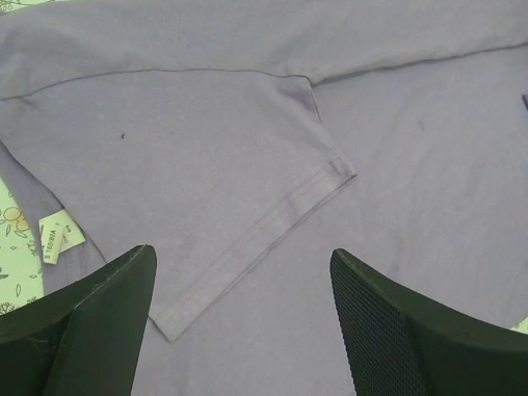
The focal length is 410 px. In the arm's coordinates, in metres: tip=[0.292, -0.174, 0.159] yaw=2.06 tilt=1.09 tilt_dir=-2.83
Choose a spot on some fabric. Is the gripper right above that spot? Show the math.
Fabric: pixel (249, 107)
Where the gripper would land: (177, 269)
Gap right in the image ≈ 0.050 m
Gap up in the image ≈ 0.122 m
Image right, in the arm's axes = (cos(yaw), sin(yaw)) = (cos(2.06), sin(2.06)) = (-0.470, 0.883)
Image up, in the arm's axes = (-sin(yaw), cos(yaw)) = (-0.883, -0.470)
Move = gap right × image right + gap up × image up = 0.050 × (-0.470, 0.883) + 0.122 × (-0.883, -0.470) = (-0.131, -0.013) m
Goal = tip + move = (0.292, -0.174) + (-0.131, -0.013) = (0.161, -0.187) m
Distance to move = √((-0.131)² + (-0.013)²) = 0.132 m
Lined up (within 0.02 m)? 0.132 ≥ 0.02, so no
